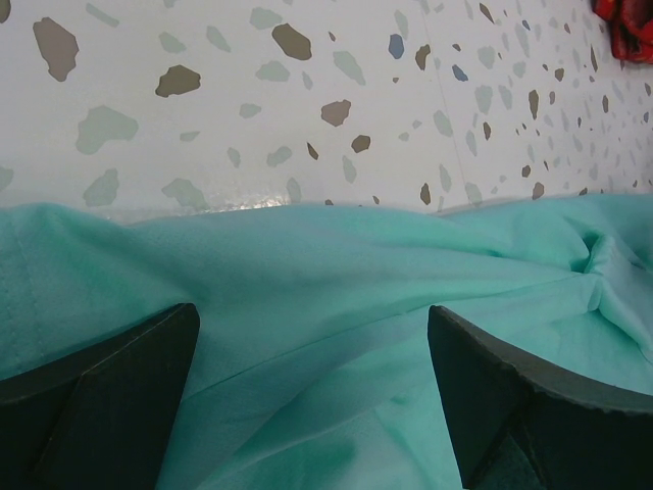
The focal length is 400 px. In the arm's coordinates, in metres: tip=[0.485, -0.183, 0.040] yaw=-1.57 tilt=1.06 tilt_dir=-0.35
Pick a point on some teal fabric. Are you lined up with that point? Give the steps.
Teal fabric: at (311, 393)
Going straight down, the gripper lands at: (281, 311)
Error right in the picture ≈ 0.014 m
Error up in the picture ≈ -0.036 m
Picture right, in the arm's axes = (cos(yaw), sin(yaw)) = (cos(-1.57), sin(-1.57)) = (0.001, -1.000)
Picture up, in the arm's axes = (-sin(yaw), cos(yaw)) = (1.000, 0.001)
Move = error right * picture right + error up * picture up = 0.014 * (0.001, -1.000) + (-0.036) * (1.000, 0.001) = (-0.036, -0.014) m
Target = tip + move = (0.485, -0.183) + (-0.036, -0.014) = (0.449, -0.197) m
Distance to move = sqrt((-0.036)^2 + (-0.014)^2) = 0.039 m
Lined up (within 0.02 m)? 0.039 >= 0.02, so no
